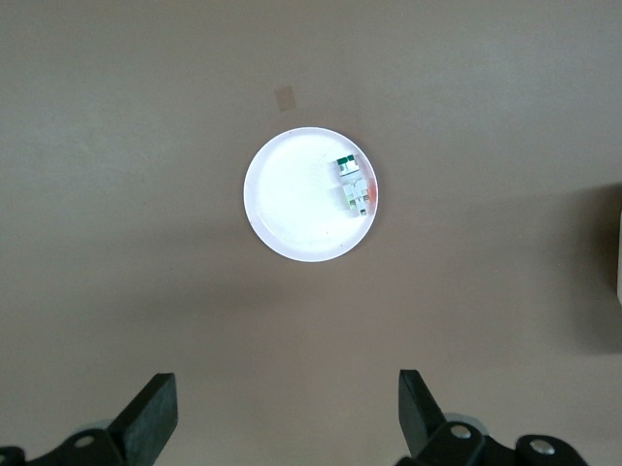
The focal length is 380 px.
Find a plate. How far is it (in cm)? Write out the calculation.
Pixel: (298, 213)
Edge pixels: (311, 127), (311, 261)
Span in the image = 261 - 127 = 134 px
True span ≈ 18.5 cm
Depth = focal length · true span / span in the image = 380 · 18.5 / 134 = 52.5 cm
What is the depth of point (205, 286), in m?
0.570
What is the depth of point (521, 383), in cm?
57.7
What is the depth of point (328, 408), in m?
0.604
